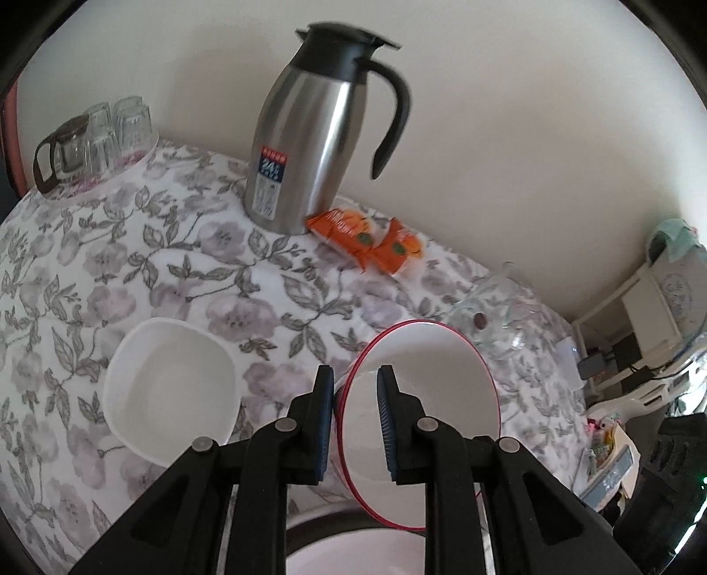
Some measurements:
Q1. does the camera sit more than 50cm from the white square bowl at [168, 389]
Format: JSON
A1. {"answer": false}

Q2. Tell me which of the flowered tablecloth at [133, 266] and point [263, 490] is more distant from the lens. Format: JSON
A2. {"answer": "flowered tablecloth at [133, 266]"}

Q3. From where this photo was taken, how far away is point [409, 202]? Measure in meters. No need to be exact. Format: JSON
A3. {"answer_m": 0.44}

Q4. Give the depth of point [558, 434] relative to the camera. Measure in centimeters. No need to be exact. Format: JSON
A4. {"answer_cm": 34}

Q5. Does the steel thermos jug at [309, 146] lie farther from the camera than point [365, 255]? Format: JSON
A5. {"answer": false}

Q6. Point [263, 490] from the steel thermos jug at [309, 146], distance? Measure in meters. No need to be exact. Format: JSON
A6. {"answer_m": 0.30}

